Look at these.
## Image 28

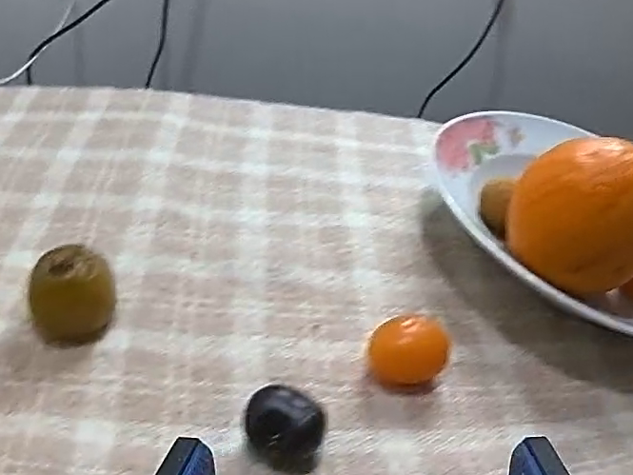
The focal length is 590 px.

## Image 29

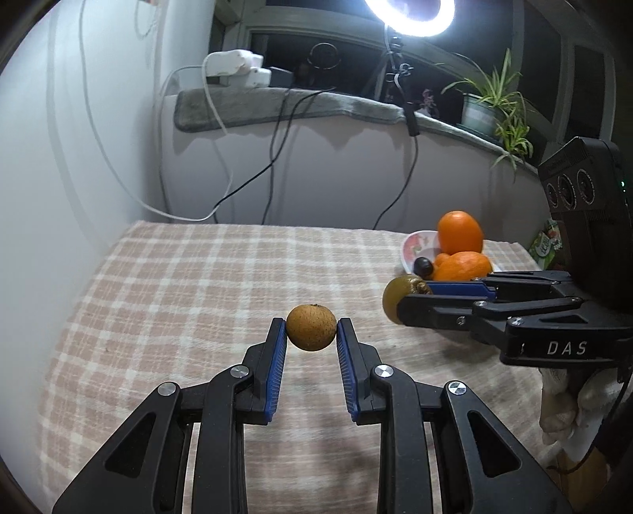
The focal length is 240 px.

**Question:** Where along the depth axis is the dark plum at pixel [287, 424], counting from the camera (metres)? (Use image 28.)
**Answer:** 0.163

